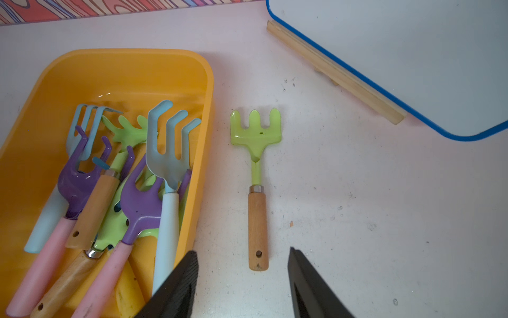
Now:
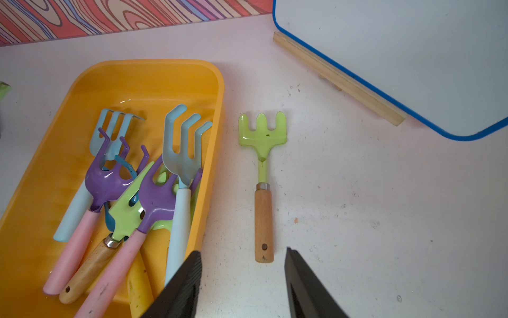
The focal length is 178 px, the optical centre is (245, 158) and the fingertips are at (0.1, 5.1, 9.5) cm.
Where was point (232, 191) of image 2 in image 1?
[223, 193]
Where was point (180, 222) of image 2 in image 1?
[167, 229]
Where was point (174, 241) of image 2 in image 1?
[161, 250]
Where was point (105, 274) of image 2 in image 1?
[88, 290]
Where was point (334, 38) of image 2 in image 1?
[333, 29]
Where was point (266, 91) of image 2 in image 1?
[259, 85]
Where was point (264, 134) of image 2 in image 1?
[257, 132]
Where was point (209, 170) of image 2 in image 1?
[198, 171]
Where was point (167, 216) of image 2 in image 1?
[154, 224]
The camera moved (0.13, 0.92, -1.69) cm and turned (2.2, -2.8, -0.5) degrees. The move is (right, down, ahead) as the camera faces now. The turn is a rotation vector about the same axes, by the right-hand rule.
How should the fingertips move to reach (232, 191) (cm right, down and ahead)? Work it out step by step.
Same point in image 1: (223, 193)
Lens distortion: small
With the camera's turn undone = (223, 193) rotated by (-2.2, 2.8, 0.5) degrees = (231, 200)
Shift in y = 200 - 191 = 9 px, too small to triangulate
Depth: about 25.8 cm
Right of the camera: about -2.0 cm
Down from the camera: about 4.4 cm
From the fingertips = (right, down, depth) - fingertips = (-2.0, 4.4, 25.8) - (0.1, 5.1, 9.5) = (-2.1, -0.7, 16.3) cm
Would closing now pinch that exact spot? no
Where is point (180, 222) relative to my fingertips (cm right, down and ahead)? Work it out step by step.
Same point in image 1: (167, 229)
Lens distortion: small
With the camera's turn undone = (167, 229) rotated by (-2.2, 2.8, 0.5) degrees = (175, 235)
Shift in y = 235 - 222 = 13 px
Pixels from centre = 235 - 158 = 77 px
Depth = (focal length * move down - pixels from centre * move ahead) / shift = (178 * 0.92 - 77 * (-1.69)) / 13 = (163.76 - (-130.13)) / 13 = 293.89 / 13 = 22.6 cm
Right of the camera: about -8.3 cm
Down from the camera: about 7.5 cm
From the fingertips = (right, down, depth) - fingertips = (-8.3, 7.5, 22.6) - (0.1, 5.1, 9.5) = (-8.4, 2.4, 13.1) cm
Would closing now pinch that exact spot? no
